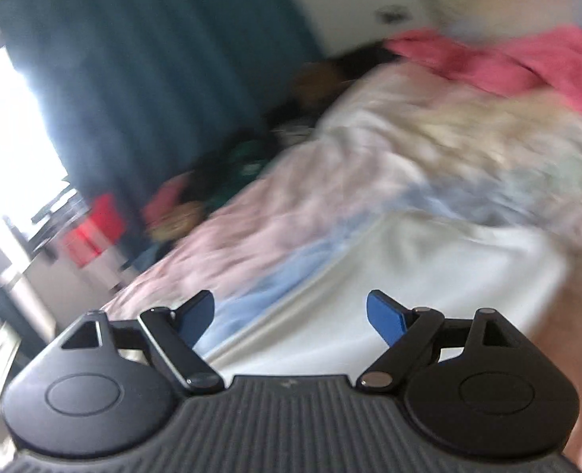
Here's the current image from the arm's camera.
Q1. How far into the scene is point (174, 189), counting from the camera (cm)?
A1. Approx. 139.0 centimeters

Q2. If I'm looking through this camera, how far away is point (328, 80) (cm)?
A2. Approx. 139.4 centimeters

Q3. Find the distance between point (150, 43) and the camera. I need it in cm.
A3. Approx. 123.9 centimeters

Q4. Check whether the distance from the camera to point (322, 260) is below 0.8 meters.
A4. Yes

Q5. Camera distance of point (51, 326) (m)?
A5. Approx. 0.948 meters

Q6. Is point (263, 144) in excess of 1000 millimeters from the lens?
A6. Yes

